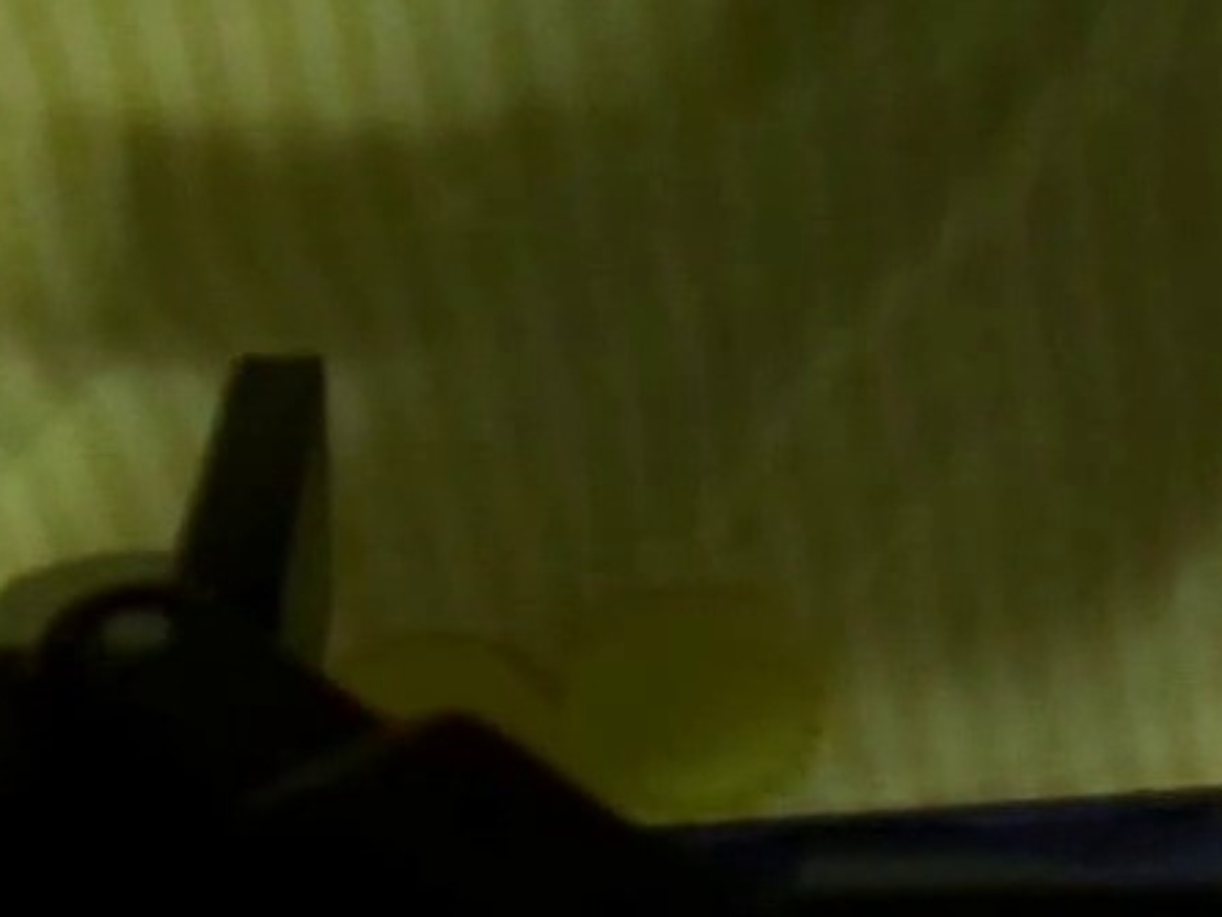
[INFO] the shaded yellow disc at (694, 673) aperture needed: 3.2cm.
